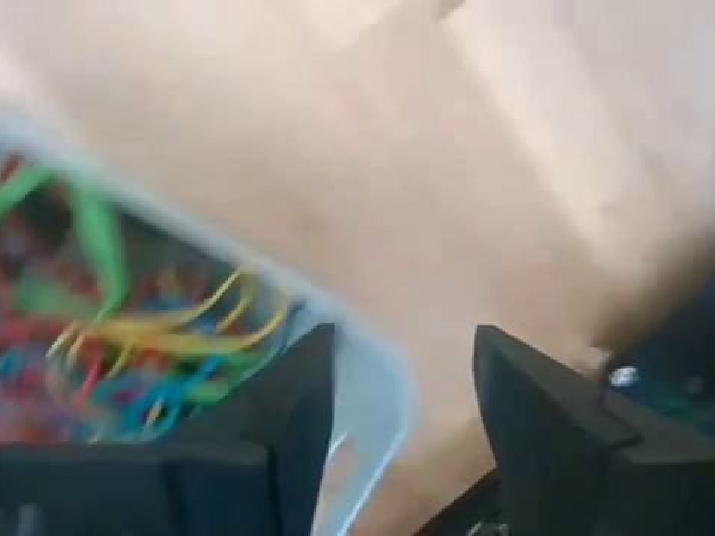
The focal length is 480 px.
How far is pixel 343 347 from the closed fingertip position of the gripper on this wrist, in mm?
110

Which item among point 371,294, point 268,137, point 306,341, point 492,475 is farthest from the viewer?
point 492,475

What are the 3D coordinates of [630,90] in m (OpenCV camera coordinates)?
(0.122, -0.079, 0.213)

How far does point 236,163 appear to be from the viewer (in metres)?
0.193

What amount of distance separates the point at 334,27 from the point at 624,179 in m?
0.147

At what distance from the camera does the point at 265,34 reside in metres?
0.185

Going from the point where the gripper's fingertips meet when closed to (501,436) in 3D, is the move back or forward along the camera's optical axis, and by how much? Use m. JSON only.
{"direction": "back", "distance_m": 0.019}

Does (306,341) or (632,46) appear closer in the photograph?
(306,341)

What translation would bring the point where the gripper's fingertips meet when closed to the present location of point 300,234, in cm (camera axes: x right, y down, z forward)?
(-3.5, -3.2, 9.5)

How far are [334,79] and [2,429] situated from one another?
19.4 centimetres

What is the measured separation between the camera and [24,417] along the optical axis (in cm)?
19.4

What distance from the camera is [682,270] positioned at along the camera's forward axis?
239 mm

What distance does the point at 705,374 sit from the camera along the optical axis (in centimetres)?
22.4

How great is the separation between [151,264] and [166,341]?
32 millimetres

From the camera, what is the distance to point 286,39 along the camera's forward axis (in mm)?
186

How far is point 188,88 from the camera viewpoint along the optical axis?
18.4cm

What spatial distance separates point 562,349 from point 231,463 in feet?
0.729

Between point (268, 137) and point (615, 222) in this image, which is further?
point (615, 222)

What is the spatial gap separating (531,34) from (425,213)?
0.283 ft

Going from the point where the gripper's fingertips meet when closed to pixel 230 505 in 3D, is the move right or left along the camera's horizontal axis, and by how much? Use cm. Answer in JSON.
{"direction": "left", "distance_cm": 2.3}

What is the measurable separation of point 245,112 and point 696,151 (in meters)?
0.207

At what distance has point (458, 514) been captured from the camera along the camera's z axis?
0.780 ft

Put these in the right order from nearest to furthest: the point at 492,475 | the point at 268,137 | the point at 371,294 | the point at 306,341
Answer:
1. the point at 306,341
2. the point at 268,137
3. the point at 371,294
4. the point at 492,475

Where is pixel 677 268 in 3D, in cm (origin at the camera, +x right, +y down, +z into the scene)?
(15.9, 0.0, 23.8)

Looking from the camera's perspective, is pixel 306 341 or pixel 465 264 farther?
pixel 465 264

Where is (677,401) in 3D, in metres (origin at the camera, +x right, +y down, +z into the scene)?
(0.150, 0.063, 0.225)

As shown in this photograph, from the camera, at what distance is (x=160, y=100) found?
18.4 centimetres
